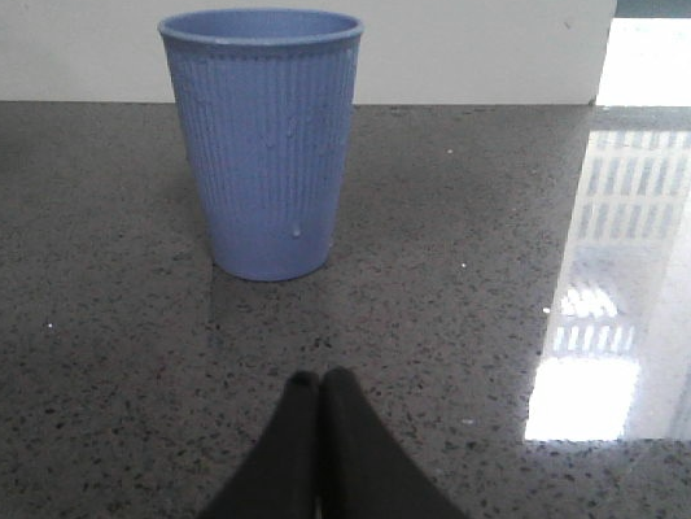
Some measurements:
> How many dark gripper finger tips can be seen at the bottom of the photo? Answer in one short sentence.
There are two dark gripper finger tips.
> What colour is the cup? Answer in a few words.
Light blue
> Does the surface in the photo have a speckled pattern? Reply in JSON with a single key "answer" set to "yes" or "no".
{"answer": "yes"}
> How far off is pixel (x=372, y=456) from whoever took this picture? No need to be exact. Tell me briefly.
Its depth is about 3 inches.
